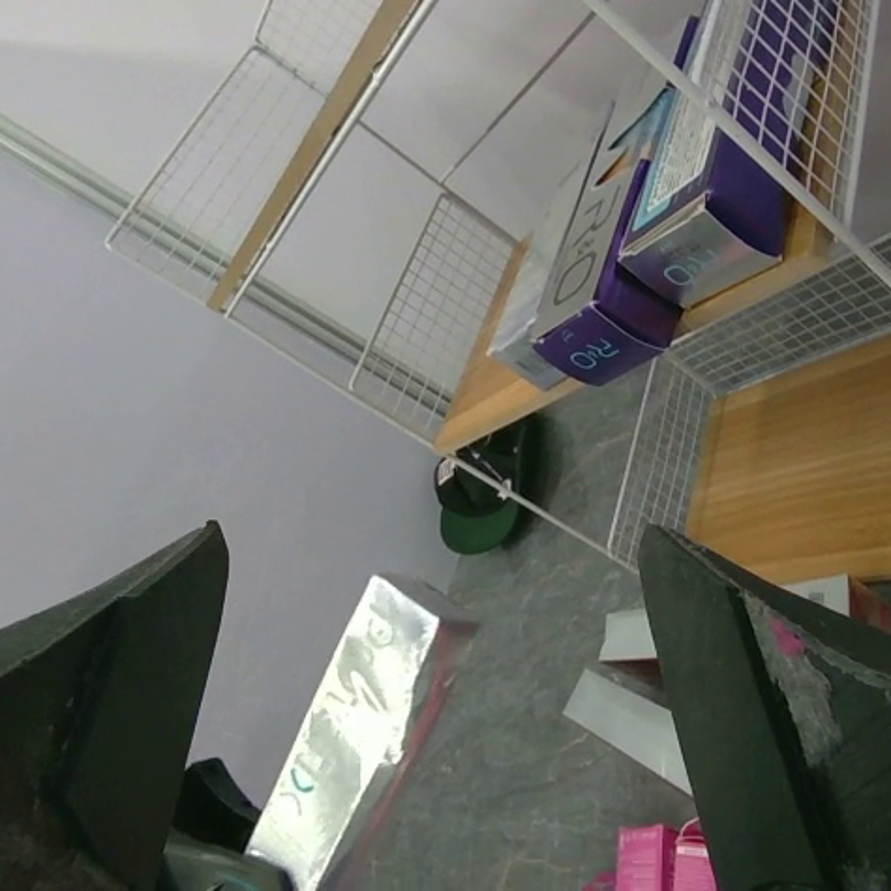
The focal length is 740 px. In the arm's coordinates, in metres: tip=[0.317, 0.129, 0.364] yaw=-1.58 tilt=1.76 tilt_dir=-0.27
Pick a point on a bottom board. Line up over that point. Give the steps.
Bottom board: at (873, 460)
Where the gripper would land: right of the image
Gap right in the image ≈ 0.040 m (as if seen from straight overhead; perspective puts the point's pixel left of the landing spot)
Gap up in the image ≈ 0.283 m
Image right, in the arm's axes = (cos(yaw), sin(yaw)) = (cos(-1.58), sin(-1.58)) = (-0.009, -1.000)
Image up, in the arm's axes = (-sin(yaw), cos(yaw)) = (1.000, -0.009)
Move = gap right × image right + gap up × image up = 0.040 × (-0.009, -1.000) + 0.283 × (1.000, -0.009) = (0.283, -0.043) m
Goal = tip + move = (0.317, 0.129) + (0.283, -0.043) = (0.600, 0.086) m
Distance to move = √(0.283² + (-0.043)²) = 0.286 m
Lined up before the move (within 0.02 m)? 0.286 ≥ 0.02, so no
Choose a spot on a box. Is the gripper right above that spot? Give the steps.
Box: at (706, 229)
Where the gripper would land: right of the image
Gap right in the image ≈ 0.078 m (as if seen from straight overhead; perspective puts the point's pixel left of the landing spot)
Gap up in the image ≈ 0.136 m
Image right, in the arm's axes = (cos(yaw), sin(yaw)) = (cos(-1.58), sin(-1.58)) = (-0.009, -1.000)
Image up, in the arm's axes = (-sin(yaw), cos(yaw)) = (1.000, -0.009)
Move = gap right × image right + gap up × image up = 0.078 × (-0.009, -1.000) + 0.136 × (1.000, -0.009) = (0.135, -0.079) m
Goal = tip + move = (0.317, 0.129) + (0.135, -0.079) = (0.452, 0.050) m
Distance to move = √(0.135² + (-0.079)²) = 0.156 m
Lined up (within 0.02 m)? 0.156 ≥ 0.02, so no
